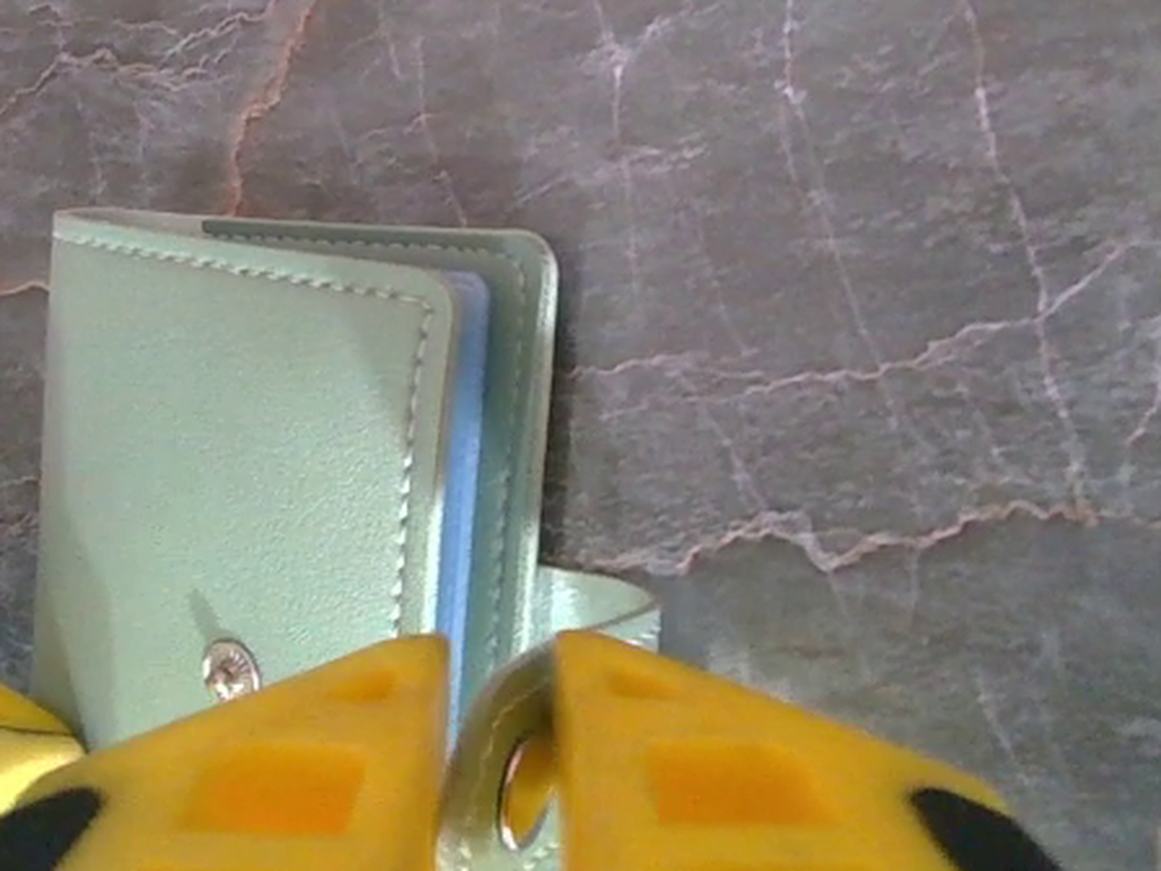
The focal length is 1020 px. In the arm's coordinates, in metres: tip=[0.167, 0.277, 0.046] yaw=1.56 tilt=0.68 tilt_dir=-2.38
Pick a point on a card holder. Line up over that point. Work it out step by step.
Card holder: at (275, 397)
Going straight down, the gripper lands at: (506, 681)
Gap right in the image ≈ -0.033 m
Gap up in the image ≈ 0.024 m
Image right, in the arm's axes = (cos(yaw), sin(yaw)) = (cos(1.56), sin(1.56)) = (0.011, 1.000)
Image up, in the arm's axes = (-sin(yaw), cos(yaw)) = (-1.000, 0.011)
Move = gap right * image right + gap up * image up = -0.033 * (0.011, 1.000) + 0.024 * (-1.000, 0.011) = (-0.024, -0.033) m
Goal = tip + move = (0.167, 0.277) + (-0.024, -0.033) = (0.143, 0.244) m
Distance to move = sqrt((-0.024)^2 + (-0.033)^2) = 0.041 m
Lined up before the move (within 0.02 m)? 0.041 >= 0.02, so no
